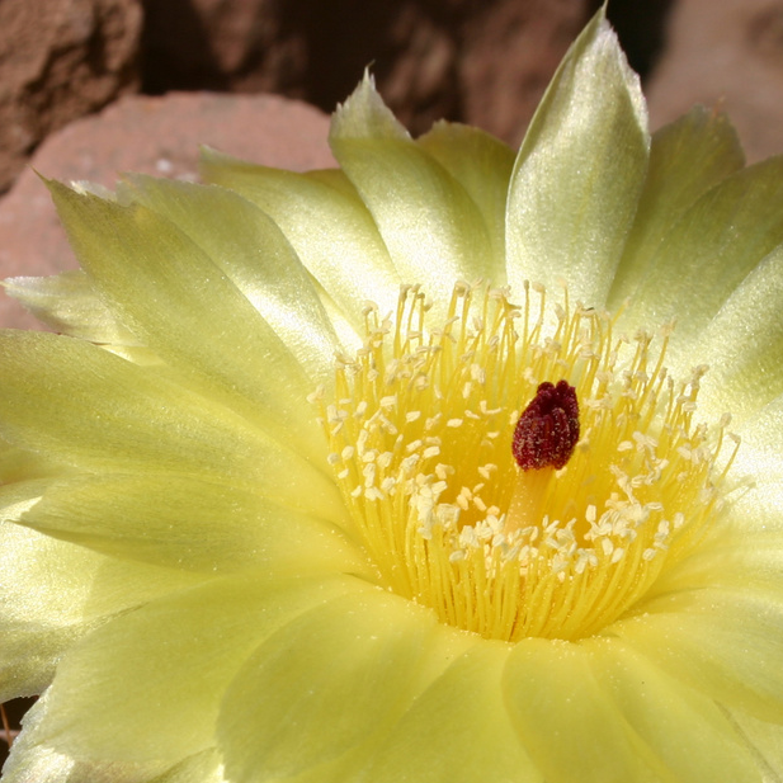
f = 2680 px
> How far back from the lens is the flower center? No need to be exact. Say it as you would aloud.
one hundred seventy-three millimetres
> How wide must the gripper open to fit around the flower center? No need to be exact. Say it as you would aloud.
twenty-seven millimetres
> What depth would a depth sensor at the camera report for the yellow cactus flower? No need to be exact. Say it as you would aloud.
one hundred seventy-three millimetres
> Measure how far the flower center seen at (519, 463) and the yellow cactus flower seen at (514, 561) are from each other. No need to be exact. Say it as you would aloud.
six millimetres
